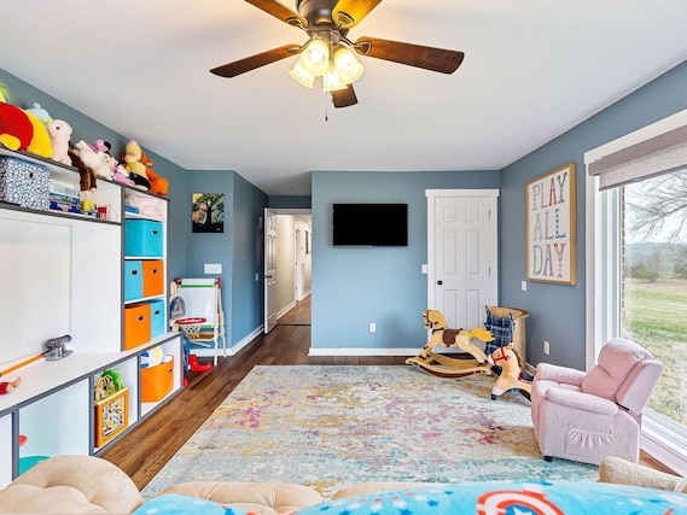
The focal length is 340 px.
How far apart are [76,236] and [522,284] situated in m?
4.11

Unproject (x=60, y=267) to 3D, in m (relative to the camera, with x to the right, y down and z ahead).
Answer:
(-1.97, 0.07, 2.48)

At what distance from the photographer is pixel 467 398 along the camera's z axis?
2.91 meters

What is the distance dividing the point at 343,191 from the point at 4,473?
3.58m

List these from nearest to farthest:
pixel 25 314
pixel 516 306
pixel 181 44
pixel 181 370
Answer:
pixel 181 44
pixel 25 314
pixel 181 370
pixel 516 306

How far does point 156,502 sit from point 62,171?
2.27m

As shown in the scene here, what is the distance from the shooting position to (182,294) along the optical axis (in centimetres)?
403

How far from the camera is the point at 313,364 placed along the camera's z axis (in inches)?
154

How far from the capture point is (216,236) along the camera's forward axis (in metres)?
4.38

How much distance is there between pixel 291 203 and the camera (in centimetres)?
611

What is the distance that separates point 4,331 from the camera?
6.89 ft

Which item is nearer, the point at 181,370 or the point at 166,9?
the point at 166,9

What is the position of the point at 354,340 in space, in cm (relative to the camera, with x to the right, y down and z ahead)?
(15, 105, 431)

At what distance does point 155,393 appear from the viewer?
2847 millimetres

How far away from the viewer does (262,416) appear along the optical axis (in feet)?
8.71

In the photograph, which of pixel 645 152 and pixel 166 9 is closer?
pixel 166 9

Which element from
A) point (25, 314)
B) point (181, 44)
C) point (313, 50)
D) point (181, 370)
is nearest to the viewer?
point (313, 50)

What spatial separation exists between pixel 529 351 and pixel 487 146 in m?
2.20

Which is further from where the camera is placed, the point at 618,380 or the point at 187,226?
the point at 187,226

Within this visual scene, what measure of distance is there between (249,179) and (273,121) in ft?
7.23

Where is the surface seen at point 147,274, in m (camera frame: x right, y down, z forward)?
(-1.60, 0.14, 2.88)

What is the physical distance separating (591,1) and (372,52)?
37.9 inches

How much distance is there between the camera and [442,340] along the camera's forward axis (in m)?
3.51
